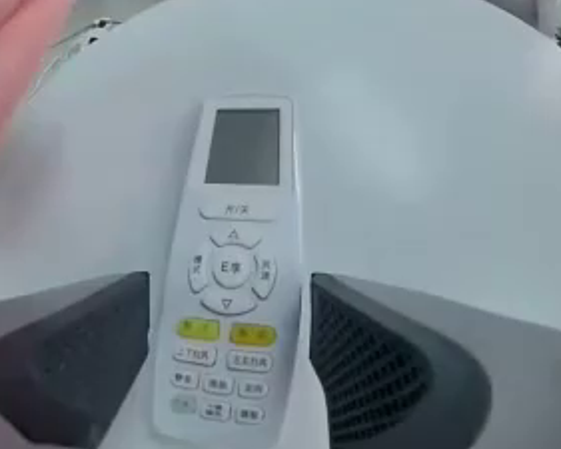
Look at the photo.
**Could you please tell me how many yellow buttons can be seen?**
Two yellow buttons

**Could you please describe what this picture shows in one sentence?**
A white remote control with a blank screen and several buttons lies on a round white surface, between the two dark, ridged fingers of a gripper.

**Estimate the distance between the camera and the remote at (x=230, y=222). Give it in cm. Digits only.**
12.8

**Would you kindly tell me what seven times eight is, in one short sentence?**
Seven times eight is fifty-six.

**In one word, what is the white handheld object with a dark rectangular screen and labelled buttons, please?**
Remote

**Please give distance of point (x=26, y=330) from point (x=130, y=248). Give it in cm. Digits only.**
9.1

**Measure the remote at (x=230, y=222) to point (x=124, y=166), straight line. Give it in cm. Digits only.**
7.5

